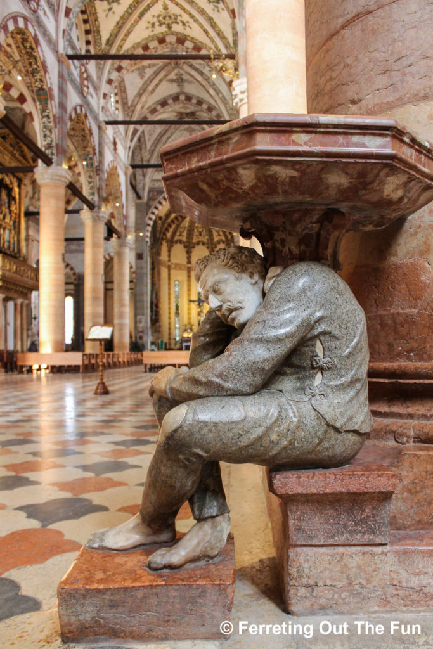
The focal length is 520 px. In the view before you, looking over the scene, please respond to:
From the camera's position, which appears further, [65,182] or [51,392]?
[65,182]

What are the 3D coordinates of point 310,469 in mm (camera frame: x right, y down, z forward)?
(279, 428, 1529)

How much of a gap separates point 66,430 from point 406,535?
3971 millimetres

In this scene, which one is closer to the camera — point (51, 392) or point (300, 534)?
point (300, 534)

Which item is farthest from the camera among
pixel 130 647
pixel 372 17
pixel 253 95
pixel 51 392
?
pixel 51 392

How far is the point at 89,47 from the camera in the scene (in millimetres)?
18625

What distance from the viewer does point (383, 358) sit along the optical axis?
199 cm

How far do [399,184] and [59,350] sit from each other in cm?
1519

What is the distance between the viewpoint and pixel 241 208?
1.72 meters

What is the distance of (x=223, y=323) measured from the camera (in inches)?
73.8

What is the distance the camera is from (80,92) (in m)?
17.7

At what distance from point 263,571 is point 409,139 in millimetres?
1474

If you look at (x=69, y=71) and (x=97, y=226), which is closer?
(x=69, y=71)

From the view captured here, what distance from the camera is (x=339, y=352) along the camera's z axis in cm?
151

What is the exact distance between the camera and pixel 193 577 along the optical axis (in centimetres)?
145

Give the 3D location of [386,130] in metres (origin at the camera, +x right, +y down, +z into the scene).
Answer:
(0.45, -0.51, 1.37)

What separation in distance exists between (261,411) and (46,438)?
363 cm

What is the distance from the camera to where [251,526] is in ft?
7.52

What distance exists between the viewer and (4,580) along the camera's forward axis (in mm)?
1799

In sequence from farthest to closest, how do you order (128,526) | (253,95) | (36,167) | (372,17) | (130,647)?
1. (36,167)
2. (253,95)
3. (372,17)
4. (128,526)
5. (130,647)

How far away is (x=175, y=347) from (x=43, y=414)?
33.3 m

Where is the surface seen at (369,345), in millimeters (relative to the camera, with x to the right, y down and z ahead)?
(597, 83, 2016)

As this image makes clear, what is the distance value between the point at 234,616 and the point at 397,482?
65cm
